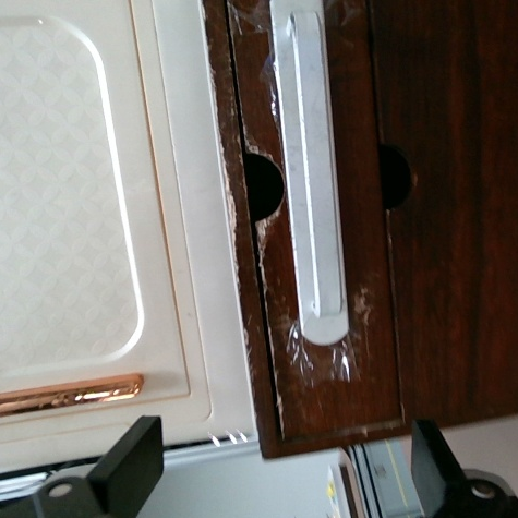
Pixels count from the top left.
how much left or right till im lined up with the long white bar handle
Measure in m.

Close to 0.010 m right.

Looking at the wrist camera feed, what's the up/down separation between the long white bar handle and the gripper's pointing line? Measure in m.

Nudge it 0.091 m up.

